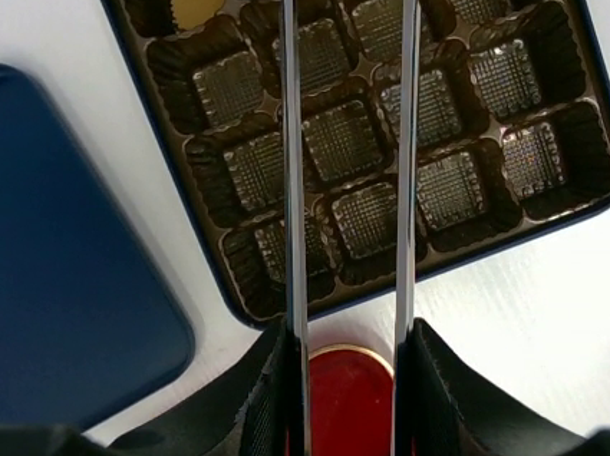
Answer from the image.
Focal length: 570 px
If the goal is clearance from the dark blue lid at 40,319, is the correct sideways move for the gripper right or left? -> right
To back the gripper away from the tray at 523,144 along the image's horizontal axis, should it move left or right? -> left
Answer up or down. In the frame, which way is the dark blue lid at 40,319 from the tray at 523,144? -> down
